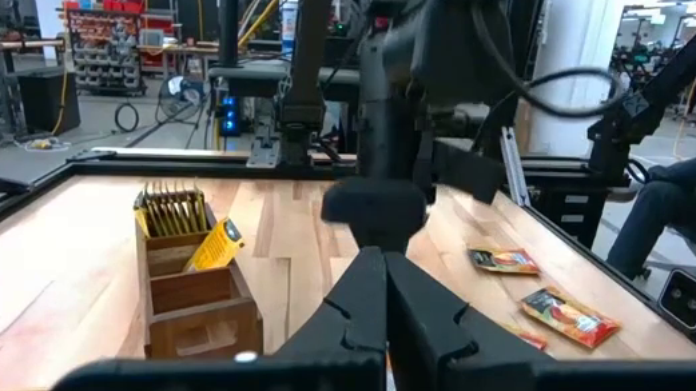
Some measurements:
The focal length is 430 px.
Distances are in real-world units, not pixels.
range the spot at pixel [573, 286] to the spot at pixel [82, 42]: 4943mm
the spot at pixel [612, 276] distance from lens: 573mm
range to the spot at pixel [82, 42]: 4203mm
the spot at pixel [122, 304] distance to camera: 445mm
